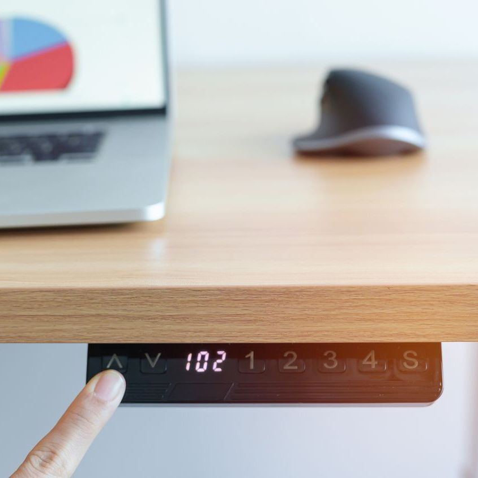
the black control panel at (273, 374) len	172 mm
